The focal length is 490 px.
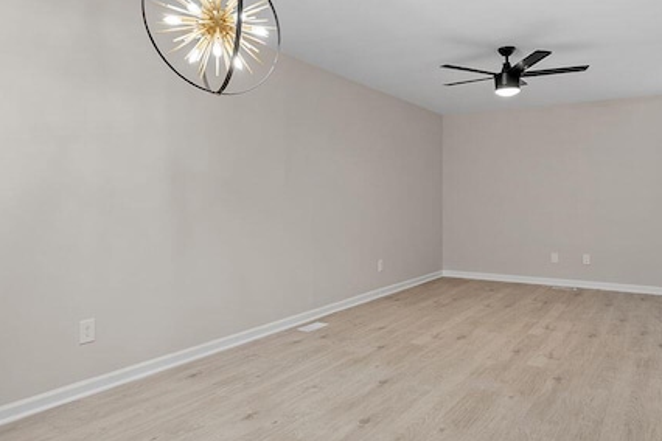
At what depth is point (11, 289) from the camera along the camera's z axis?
2.76m

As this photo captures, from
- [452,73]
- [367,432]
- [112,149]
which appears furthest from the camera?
[452,73]

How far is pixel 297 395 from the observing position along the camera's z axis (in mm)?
2900

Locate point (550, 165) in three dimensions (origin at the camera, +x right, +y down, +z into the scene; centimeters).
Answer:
(289, -72, 610)

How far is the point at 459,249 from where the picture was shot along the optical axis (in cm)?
693

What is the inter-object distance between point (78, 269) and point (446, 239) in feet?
16.7

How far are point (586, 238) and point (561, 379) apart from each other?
3559 millimetres

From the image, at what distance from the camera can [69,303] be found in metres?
2.98

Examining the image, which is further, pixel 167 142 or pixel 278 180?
pixel 278 180

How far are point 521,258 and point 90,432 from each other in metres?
5.35

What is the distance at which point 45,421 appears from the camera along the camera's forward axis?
2734 mm

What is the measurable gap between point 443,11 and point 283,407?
269cm

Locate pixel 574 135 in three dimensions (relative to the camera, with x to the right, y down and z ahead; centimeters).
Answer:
(312, -109, 591)

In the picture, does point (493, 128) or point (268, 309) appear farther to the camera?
point (493, 128)

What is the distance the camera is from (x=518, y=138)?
633 centimetres

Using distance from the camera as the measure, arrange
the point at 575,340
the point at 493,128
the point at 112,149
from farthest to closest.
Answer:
the point at 493,128 → the point at 575,340 → the point at 112,149

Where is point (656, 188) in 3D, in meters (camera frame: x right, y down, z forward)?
(3.88, -0.38, 5.37)

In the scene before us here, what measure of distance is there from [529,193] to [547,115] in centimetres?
105

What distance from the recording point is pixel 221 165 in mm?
3801

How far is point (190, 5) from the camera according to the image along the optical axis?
2.10 m

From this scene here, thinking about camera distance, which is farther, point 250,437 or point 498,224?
point 498,224

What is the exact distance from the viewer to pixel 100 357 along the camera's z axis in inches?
123

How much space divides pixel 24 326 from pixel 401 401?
2031 millimetres
